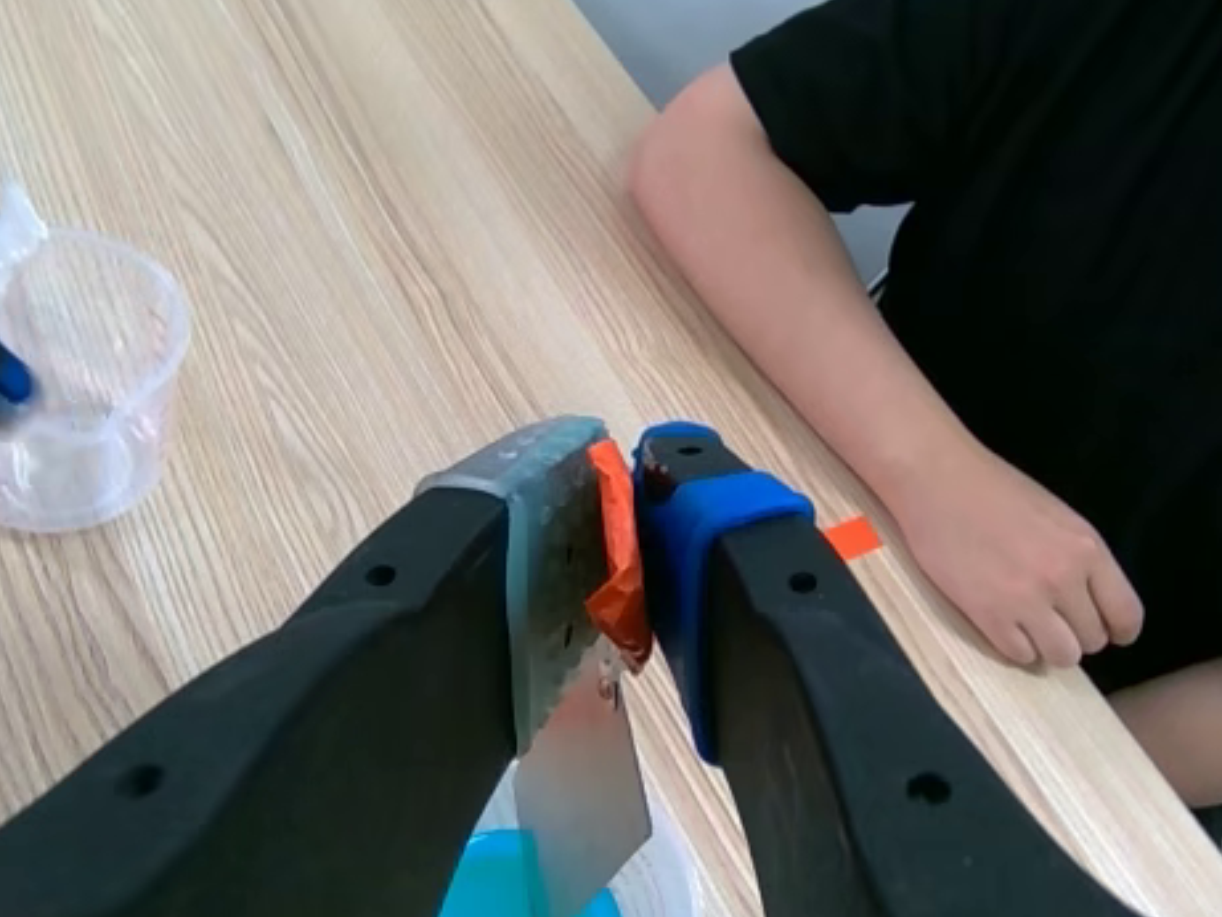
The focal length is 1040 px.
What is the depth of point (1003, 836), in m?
0.062
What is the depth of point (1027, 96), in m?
0.561
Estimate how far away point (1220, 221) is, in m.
0.523
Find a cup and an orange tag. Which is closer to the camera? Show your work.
Cup: at (91, 311), depth ≈ 39.6 cm
Orange tag: at (616, 608), depth ≈ 11.6 cm
Depths: 11.6 < 39.6
Answer: orange tag
